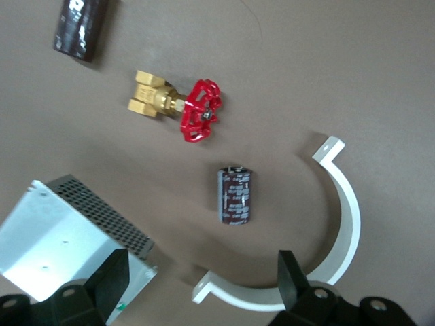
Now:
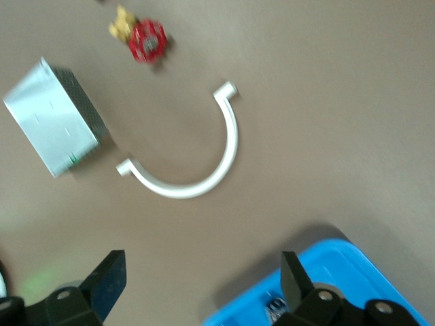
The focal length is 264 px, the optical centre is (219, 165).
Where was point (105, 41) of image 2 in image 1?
[117, 122]
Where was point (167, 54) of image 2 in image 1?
[219, 117]
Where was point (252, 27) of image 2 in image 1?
[336, 52]
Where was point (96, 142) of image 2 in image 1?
[153, 276]
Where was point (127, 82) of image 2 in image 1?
[167, 171]
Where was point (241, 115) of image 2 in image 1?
[346, 171]
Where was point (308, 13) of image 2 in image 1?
[413, 14]
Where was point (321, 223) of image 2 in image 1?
out of view
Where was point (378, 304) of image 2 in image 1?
on the gripper
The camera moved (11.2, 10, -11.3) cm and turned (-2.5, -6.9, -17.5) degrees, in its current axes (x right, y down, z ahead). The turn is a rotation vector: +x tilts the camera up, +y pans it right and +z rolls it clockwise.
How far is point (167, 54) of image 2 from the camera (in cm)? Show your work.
In image 1: (219, 117)
Lens distortion: small
Without the rotation = (219, 117) rotated by (2.5, 6.9, 17.5) degrees = (267, 112)
Shift in x = 267 - 167 = 100 px
Pixels from centre = 267 - 219 = 48 px
Depth = (focal length × move right - pixels from centre × move ahead) / shift = (264 × 11.2 - 48 × (-11.3)) / 100 = (2956.8 - (-542.4)) / 100 = 3499.2 / 100 = 35.0 cm
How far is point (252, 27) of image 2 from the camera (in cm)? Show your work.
In image 1: (336, 52)
Lens distortion: small
Without the rotation = (336, 52) rotated by (2.5, 6.9, 17.5) degrees = (413, 79)
Shift in x = 413 - 252 = 161 px
Pixels from centre = 413 - 219 = 194 px
Depth = (focal length × move right - pixels from centre × move ahead) / shift = (264 × 11.2 - 194 × (-11.3)) / 161 = (2956.8 - (-2192.2)) / 161 = 5149 / 161 = 32.0 cm
